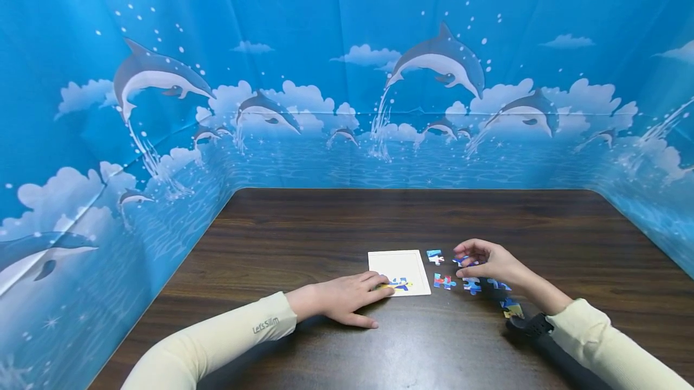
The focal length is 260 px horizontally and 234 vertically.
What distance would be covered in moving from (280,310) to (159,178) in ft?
1.315

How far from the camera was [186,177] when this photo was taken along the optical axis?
0.588m

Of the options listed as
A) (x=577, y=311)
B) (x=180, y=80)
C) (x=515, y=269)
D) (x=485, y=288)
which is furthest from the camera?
(x=180, y=80)

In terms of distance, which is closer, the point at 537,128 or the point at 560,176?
the point at 537,128

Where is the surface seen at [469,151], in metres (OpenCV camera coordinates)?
(0.278, -0.117, 0.624)

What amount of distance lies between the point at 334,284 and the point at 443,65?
50.0cm

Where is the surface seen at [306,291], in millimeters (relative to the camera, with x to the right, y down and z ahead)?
(-76, 168, 399)

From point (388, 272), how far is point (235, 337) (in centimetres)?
28.9

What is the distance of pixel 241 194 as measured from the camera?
79.6cm

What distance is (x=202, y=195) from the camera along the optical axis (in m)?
0.633

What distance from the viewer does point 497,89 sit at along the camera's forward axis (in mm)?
520

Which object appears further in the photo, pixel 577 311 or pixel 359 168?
pixel 359 168

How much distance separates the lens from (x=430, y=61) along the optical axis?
0.499m

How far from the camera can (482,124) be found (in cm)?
57.5

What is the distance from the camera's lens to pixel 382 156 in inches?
25.94

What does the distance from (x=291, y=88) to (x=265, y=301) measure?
1.557ft

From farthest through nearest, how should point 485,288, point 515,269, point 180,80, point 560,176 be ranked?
point 560,176, point 180,80, point 485,288, point 515,269

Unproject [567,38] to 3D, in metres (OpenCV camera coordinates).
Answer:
(0.373, -0.306, 0.451)

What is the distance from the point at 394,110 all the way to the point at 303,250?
15.86 inches

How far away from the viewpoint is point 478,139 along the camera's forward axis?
1.975 ft

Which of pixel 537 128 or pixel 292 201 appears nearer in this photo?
pixel 537 128

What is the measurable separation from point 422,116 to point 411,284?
0.398 meters

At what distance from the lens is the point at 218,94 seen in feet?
1.934
